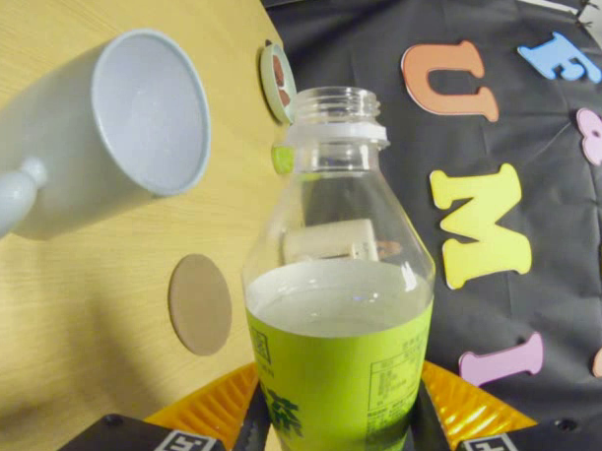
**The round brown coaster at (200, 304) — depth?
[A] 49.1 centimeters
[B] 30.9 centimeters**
B

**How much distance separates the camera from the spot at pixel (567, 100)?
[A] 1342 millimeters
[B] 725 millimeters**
B

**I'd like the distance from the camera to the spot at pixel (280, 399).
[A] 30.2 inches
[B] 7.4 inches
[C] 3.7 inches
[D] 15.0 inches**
C

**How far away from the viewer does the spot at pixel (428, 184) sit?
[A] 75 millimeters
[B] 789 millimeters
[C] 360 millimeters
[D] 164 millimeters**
B

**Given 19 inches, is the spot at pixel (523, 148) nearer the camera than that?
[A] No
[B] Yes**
A

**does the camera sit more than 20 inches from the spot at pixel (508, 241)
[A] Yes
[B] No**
A

